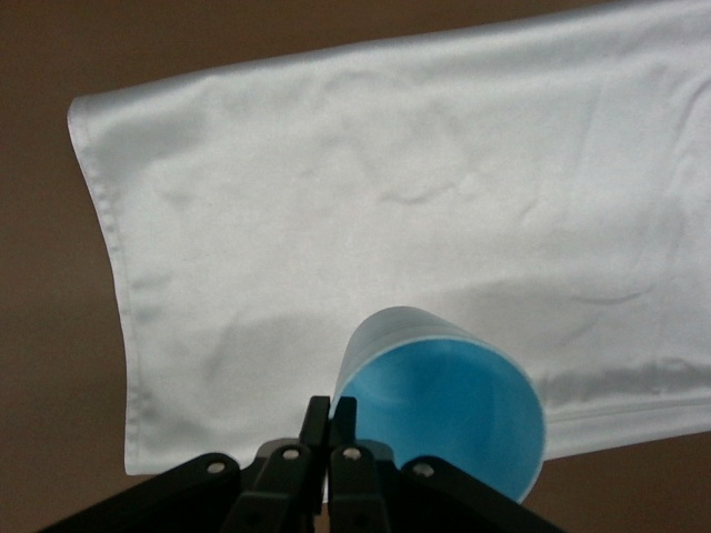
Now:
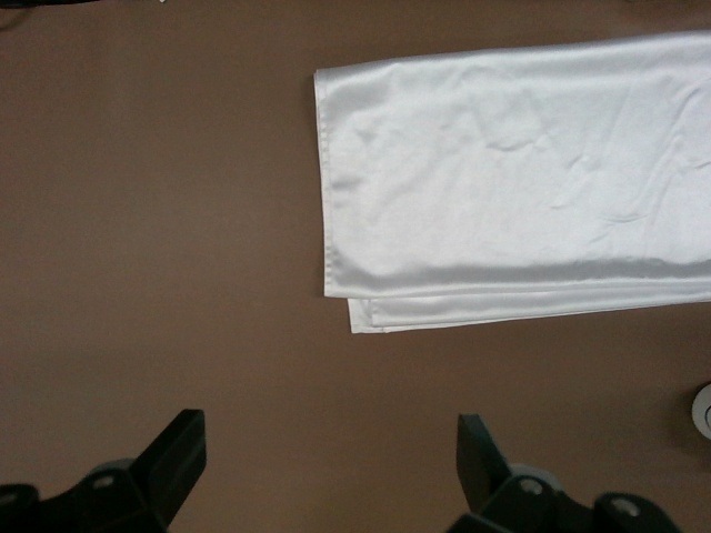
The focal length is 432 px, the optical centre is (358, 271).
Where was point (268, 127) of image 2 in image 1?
[17, 197]
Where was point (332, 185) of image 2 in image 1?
[132, 286]
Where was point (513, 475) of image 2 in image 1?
on the gripper
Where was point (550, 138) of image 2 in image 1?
[482, 177]
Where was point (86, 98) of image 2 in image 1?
out of view
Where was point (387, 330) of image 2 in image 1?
hidden
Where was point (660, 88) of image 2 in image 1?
[649, 84]
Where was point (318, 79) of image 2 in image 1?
[72, 114]
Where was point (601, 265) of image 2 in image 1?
[587, 378]
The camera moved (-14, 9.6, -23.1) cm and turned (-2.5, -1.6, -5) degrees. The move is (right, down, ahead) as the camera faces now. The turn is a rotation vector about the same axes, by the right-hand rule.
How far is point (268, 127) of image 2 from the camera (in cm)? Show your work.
Match in image 1: (17, 197)
Lens distortion: small
Without the rotation = (17, 197) rotated by (2.5, 1.6, 5) degrees = (41, 151)
Parallax in x = 41 - 268 = -227 px
Pixels from centre = 41 - 358 = -317 px
Depth = (focal length * move right - pixels from centre * move ahead) / parallax = (432 * (-14) - (-317) * (-23.1)) / (-227) = (-6048 - 7322.7) / (-227) = -13370.7 / (-227) = 58.9 cm
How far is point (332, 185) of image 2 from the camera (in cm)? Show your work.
Match in image 1: (132, 286)
Lens distortion: small
Without the rotation = (132, 286) rotated by (2.5, 1.6, 5) degrees = (147, 248)
Parallax in x = 147 - 332 = -185 px
Pixels from centre = 147 - 358 = -211 px
Depth = (focal length * move right - pixels from centre * move ahead) / parallax = (432 * (-14) - (-211) * (-23.1)) / (-185) = (-6048 - 4874.1) / (-185) = -10922.1 / (-185) = 59.0 cm
